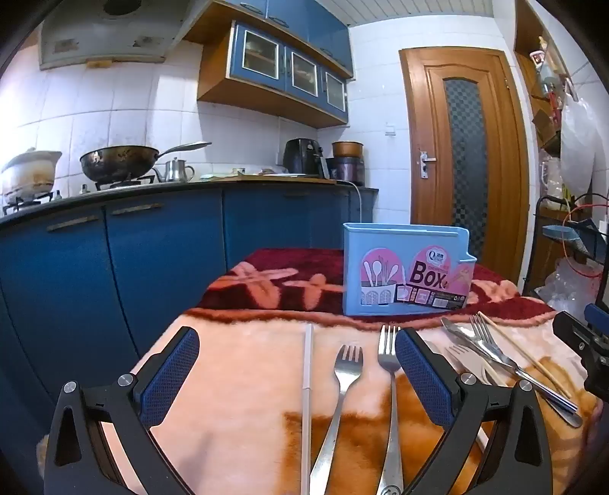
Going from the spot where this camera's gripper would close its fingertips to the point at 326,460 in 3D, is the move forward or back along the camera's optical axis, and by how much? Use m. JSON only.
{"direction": "back", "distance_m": 0.029}

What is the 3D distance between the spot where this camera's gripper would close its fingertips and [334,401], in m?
0.078

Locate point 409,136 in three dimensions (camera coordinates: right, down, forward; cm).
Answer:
(76.9, -86.5, 135.0)

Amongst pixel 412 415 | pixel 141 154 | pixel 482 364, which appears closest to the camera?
pixel 412 415

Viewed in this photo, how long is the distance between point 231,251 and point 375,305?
612 mm

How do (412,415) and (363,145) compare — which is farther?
(363,145)

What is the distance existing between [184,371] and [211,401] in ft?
0.281

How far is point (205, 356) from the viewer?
7.87 inches

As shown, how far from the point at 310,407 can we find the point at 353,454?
0.164 ft

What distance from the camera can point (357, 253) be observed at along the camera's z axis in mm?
266

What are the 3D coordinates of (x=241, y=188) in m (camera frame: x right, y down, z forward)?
(-0.198, -0.248, 0.769)

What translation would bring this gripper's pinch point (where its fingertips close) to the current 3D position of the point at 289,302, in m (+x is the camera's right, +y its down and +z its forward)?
(-0.013, 0.023, 0.192)

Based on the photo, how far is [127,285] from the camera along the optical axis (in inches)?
20.46

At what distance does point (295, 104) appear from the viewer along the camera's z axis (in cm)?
121.9

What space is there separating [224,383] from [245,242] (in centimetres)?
69.2

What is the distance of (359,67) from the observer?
4.513 ft

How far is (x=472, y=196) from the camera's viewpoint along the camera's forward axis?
1.154 m

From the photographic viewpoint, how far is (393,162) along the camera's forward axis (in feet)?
4.864

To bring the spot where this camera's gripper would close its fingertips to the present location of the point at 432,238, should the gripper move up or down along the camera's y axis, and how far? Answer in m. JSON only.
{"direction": "up", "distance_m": 0.061}

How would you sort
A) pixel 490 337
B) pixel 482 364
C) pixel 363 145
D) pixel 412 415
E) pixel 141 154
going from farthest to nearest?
1. pixel 363 145
2. pixel 141 154
3. pixel 490 337
4. pixel 482 364
5. pixel 412 415

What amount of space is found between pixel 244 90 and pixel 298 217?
746 millimetres

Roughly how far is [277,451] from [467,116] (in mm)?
1763

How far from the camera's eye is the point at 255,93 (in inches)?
40.20

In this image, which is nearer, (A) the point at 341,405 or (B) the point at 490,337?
(A) the point at 341,405

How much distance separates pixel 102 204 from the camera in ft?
1.403

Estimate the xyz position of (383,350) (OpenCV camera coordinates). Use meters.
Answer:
(0.080, 0.086, 0.202)

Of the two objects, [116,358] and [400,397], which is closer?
[400,397]
